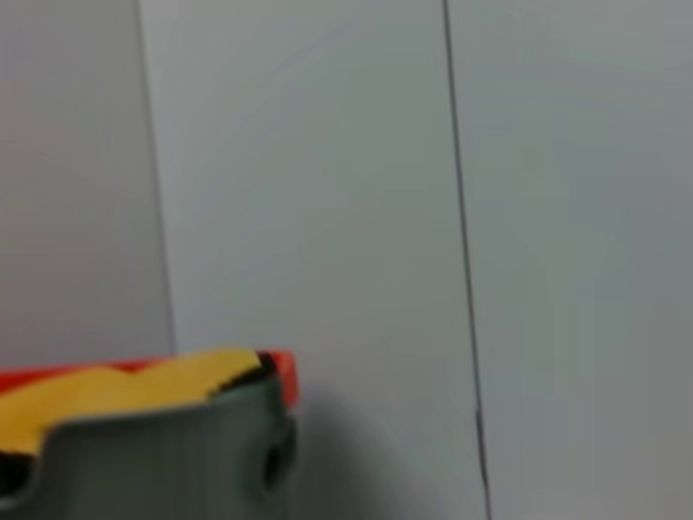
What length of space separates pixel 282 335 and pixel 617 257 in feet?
1.002

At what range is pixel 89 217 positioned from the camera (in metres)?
0.762

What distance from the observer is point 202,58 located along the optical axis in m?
0.738

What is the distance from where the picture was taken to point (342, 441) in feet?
2.144

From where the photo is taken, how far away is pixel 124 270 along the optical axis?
77.9cm

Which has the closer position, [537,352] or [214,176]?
[537,352]

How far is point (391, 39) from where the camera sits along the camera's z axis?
56.8 cm

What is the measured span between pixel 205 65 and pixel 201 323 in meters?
0.216

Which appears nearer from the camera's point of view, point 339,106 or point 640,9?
point 640,9

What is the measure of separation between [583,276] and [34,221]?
1.500ft

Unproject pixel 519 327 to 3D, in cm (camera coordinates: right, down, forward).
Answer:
(10.1, 4.0, 51.5)

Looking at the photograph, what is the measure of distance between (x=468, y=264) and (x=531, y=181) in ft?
0.232

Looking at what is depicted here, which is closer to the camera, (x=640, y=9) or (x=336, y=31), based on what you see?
(x=640, y=9)

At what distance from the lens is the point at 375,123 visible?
0.592 m

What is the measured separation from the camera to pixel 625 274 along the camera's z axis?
45.8 cm

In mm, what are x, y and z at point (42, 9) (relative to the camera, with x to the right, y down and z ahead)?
(-248, -205, 757)

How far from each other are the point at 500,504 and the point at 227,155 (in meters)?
0.354

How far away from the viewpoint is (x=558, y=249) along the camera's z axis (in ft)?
1.605

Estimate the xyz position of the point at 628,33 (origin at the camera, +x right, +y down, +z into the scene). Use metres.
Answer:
(0.140, -0.113, 0.442)

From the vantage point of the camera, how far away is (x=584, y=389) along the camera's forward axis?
486mm

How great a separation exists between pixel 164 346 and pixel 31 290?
0.123 metres
